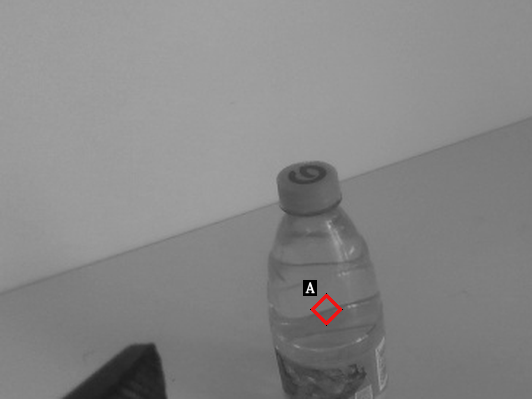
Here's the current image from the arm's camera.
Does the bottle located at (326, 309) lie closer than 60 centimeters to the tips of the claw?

Yes

